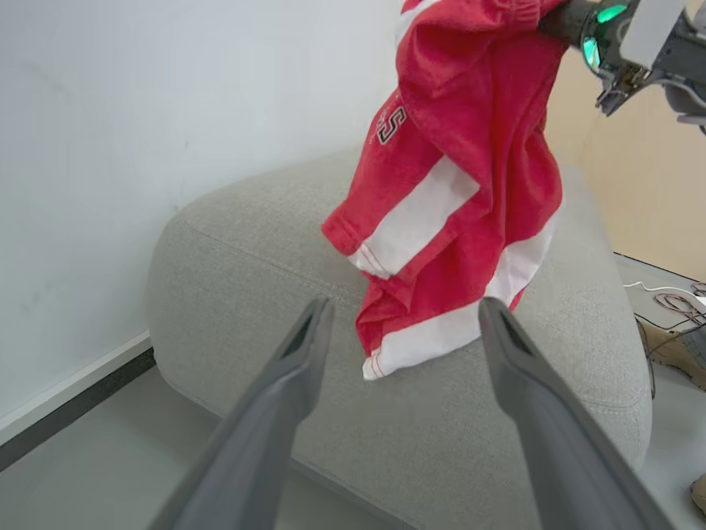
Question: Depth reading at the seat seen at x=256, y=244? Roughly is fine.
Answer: Around 39 cm.

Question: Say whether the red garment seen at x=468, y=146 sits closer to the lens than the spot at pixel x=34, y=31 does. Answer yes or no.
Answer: Yes.

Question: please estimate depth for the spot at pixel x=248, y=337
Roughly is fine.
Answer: Around 37 cm.

